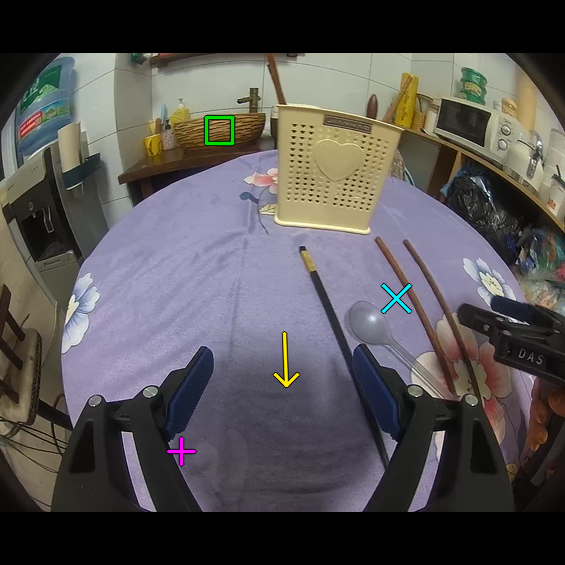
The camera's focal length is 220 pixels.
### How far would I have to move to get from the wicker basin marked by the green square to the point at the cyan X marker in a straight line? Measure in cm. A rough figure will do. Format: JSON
{"answer_cm": 75}

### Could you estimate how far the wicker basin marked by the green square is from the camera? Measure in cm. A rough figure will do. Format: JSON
{"answer_cm": 58}

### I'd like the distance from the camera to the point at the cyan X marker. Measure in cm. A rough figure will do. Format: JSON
{"answer_cm": 20}

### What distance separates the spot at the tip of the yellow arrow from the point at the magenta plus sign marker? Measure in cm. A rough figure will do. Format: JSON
{"answer_cm": 9}

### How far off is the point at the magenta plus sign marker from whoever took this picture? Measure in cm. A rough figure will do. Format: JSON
{"answer_cm": 10}

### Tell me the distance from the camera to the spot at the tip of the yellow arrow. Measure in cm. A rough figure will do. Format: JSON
{"answer_cm": 14}

